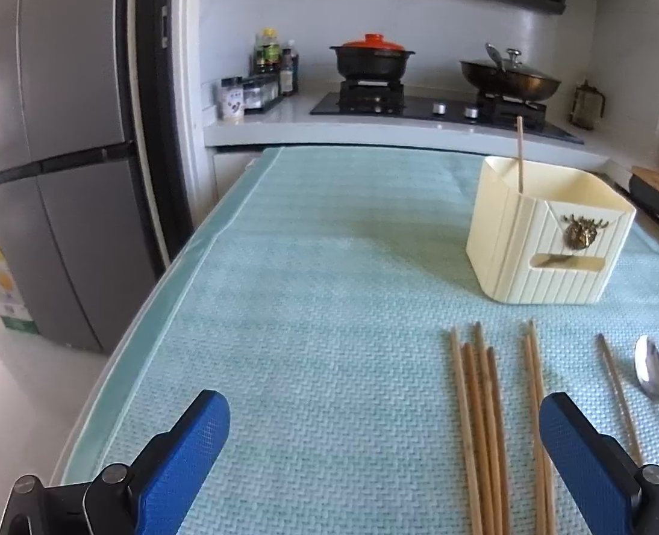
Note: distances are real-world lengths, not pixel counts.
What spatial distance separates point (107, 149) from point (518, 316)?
3.225 ft

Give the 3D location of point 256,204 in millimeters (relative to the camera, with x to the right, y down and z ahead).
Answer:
(-118, -101, 581)

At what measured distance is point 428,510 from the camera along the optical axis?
0.195 m

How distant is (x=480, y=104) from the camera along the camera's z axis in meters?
1.044

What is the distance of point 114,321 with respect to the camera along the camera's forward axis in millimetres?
1155

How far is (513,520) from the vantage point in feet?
0.586

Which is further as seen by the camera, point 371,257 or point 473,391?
point 371,257

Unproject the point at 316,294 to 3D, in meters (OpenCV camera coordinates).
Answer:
(-0.014, 0.028, 0.391)

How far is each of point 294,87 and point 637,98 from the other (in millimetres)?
1185

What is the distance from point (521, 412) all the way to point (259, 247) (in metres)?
0.355

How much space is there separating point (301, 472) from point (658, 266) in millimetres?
588

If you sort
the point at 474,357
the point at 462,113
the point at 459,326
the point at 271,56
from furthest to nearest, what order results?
the point at 271,56 → the point at 462,113 → the point at 459,326 → the point at 474,357

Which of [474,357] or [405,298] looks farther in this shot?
[405,298]

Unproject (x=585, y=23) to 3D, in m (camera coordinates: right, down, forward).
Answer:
(0.946, -0.994, 0.959)

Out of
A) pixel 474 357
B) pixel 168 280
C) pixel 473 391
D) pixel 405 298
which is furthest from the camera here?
pixel 168 280

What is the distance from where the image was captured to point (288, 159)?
0.758 metres

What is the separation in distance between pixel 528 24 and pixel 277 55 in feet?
3.038

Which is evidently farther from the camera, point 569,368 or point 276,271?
point 276,271

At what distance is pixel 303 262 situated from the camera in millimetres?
440

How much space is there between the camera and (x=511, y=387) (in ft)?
0.902

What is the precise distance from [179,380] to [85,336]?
128.0cm

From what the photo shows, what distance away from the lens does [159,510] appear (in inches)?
2.57

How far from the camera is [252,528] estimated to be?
0.622 feet
